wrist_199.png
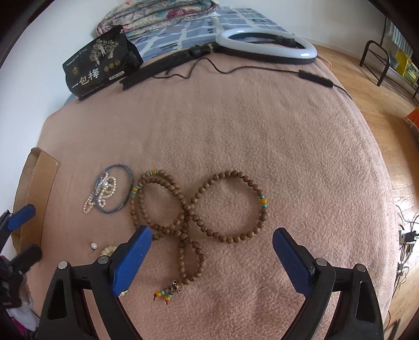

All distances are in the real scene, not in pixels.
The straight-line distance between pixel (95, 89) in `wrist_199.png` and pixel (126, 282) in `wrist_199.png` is 487mm.
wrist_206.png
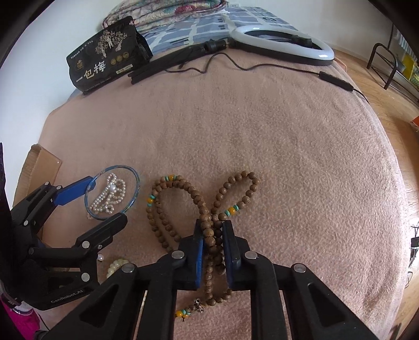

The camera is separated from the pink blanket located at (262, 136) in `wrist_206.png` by 161mm.
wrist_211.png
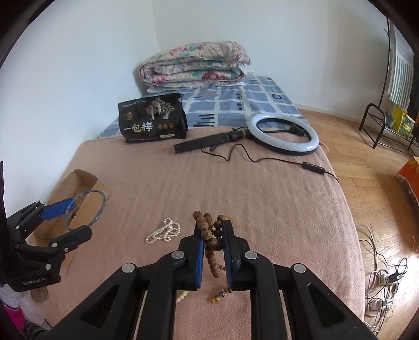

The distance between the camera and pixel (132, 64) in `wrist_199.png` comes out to 282mm.
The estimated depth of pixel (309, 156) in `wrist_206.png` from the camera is 143mm.
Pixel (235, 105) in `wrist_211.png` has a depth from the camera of 706mm.
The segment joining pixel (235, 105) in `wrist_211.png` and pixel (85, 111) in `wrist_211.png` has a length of 752mm.
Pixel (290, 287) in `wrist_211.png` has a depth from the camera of 55mm.
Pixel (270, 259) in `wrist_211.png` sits 245mm from the camera.
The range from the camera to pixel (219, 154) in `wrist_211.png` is 441mm.
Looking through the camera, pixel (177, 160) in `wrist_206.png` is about 169mm away.
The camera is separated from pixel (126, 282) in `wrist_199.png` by 66mm.
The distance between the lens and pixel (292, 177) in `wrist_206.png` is 139mm.
